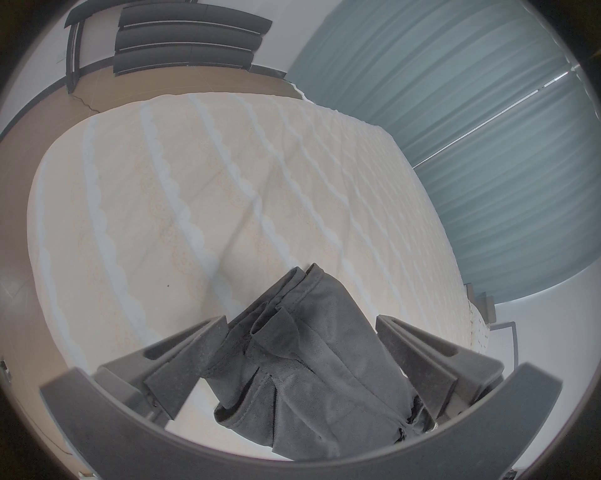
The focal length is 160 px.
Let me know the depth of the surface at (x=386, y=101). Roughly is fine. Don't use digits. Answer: One hundred four centimetres.
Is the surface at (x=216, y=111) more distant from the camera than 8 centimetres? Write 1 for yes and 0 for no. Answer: 1
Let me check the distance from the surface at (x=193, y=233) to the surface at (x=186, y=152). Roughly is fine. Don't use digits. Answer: Ten centimetres.
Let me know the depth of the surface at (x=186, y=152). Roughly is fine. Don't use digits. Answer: Fifteen centimetres.
